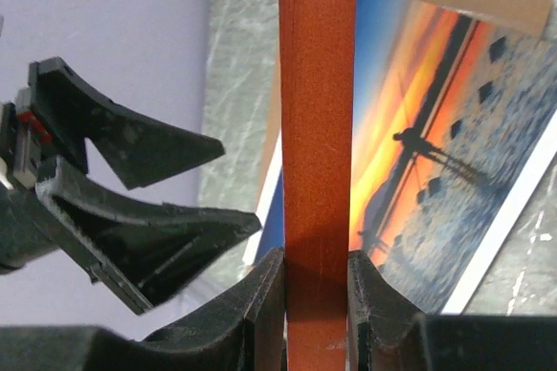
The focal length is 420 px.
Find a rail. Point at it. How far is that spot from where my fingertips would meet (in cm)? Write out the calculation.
Where the fingertips would meet: pixel (320, 255), depth ≈ 14.9 cm
Rail: pixel (317, 119), depth ≈ 12.0 cm
Ahead = object depth - fingertip depth = 12.0 - 14.9 = -2.9 cm
Right of the fingertips ≈ 0.0 cm
Down from the fingertips ≈ -4.3 cm
Distance = √(ahead² + right² + down²) = √((-2.9)² + 0.0² + (-4.3)²) = 5.2 cm
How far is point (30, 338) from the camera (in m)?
0.033
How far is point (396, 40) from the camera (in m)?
0.406
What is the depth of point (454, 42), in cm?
37.0
